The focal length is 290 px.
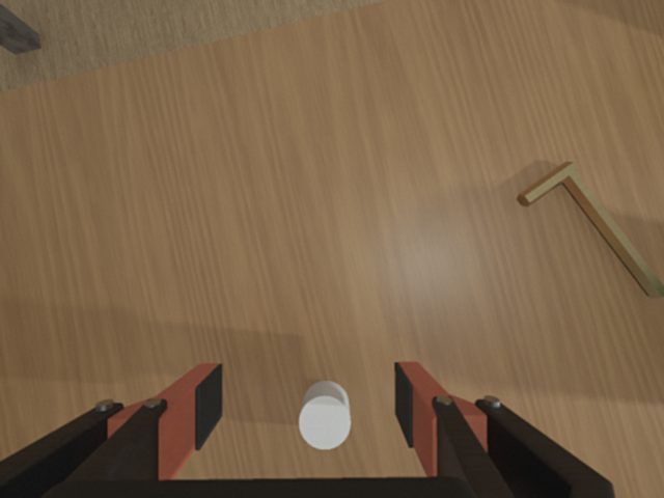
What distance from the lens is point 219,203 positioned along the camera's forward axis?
161 mm

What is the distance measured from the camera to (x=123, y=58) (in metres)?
1.164

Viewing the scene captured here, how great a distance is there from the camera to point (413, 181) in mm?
161

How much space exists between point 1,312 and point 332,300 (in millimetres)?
183

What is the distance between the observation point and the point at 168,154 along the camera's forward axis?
0.163 meters

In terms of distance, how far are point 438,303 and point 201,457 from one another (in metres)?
0.151

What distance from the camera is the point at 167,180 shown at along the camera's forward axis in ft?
0.532

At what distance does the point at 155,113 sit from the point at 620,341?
0.287 meters

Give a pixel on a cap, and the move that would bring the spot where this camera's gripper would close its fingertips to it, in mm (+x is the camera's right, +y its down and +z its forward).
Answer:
(325, 415), offset (7, 15, 4)

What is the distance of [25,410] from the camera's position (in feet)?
0.507

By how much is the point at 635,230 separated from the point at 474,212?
0.088 metres

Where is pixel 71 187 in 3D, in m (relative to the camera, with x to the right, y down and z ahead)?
(-0.148, -0.035, 0.162)

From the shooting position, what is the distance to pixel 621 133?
16.1 cm

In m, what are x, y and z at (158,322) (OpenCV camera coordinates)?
(-0.095, 0.040, 0.157)

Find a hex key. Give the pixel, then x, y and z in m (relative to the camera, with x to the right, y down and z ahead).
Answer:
[598, 221], at (0.142, -0.015, 0.153)

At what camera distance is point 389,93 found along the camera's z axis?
16.4 centimetres
